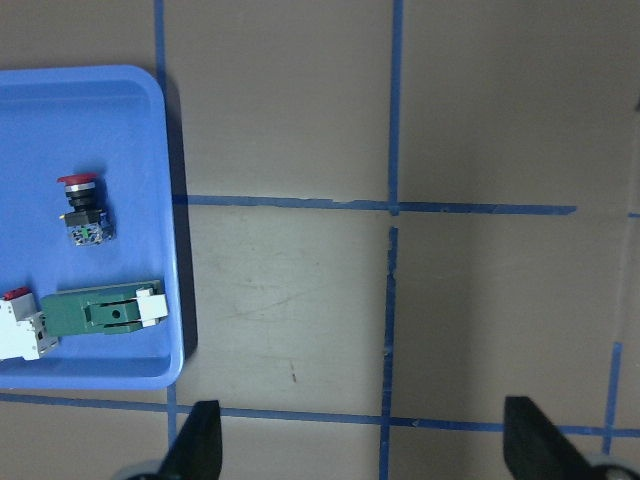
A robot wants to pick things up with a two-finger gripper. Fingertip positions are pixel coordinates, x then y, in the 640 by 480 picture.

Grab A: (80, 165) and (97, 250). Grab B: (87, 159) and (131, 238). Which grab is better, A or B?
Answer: A

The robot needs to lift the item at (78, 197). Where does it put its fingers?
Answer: [[63, 209], [114, 207]]

